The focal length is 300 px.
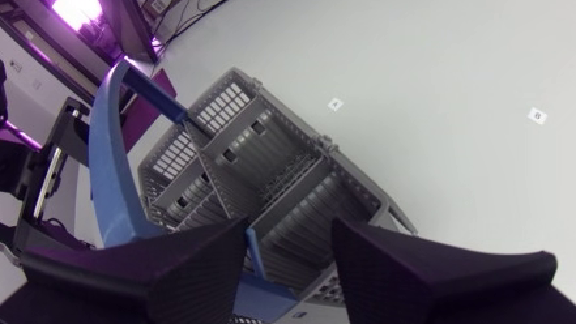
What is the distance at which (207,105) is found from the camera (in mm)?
282

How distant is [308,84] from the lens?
39.7 cm

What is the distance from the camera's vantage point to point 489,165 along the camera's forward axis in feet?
0.71

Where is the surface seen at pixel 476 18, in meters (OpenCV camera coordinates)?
(0.245, -0.183, 0.296)

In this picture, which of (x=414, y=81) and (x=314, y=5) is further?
(x=314, y=5)

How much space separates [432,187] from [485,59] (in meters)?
0.17

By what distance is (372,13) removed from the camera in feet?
1.33

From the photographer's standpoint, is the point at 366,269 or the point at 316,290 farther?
the point at 316,290

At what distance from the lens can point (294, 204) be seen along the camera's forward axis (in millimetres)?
186

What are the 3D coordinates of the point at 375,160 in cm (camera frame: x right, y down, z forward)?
(8.7, -0.1, 28.6)

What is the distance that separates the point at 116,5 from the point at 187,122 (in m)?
0.81

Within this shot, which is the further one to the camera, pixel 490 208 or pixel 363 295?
pixel 490 208

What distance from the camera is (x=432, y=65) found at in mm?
302

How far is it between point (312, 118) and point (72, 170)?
8.333ft

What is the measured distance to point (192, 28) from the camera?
85.1cm

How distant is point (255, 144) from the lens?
0.887 feet

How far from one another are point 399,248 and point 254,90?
0.701ft
